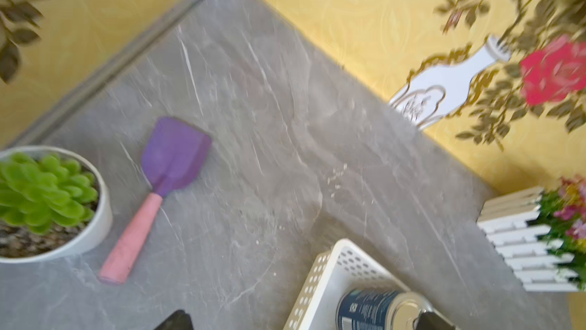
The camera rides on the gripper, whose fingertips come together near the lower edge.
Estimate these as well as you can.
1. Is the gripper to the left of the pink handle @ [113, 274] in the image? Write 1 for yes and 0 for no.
0
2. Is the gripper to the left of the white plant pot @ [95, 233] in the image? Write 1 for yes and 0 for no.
0
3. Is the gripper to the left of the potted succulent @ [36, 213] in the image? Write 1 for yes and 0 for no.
0
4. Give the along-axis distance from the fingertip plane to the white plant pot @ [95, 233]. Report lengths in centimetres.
12.0 centimetres along the approach axis.
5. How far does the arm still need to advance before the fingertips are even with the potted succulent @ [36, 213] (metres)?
Something like 0.086 metres.
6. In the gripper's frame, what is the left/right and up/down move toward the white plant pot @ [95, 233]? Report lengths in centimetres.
Shift 19.4 centimetres left and 4.6 centimetres down.
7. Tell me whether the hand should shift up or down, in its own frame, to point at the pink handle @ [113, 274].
You'd move down.
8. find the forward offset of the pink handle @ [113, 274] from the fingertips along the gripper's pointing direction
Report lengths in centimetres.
Close to 11.9 centimetres.
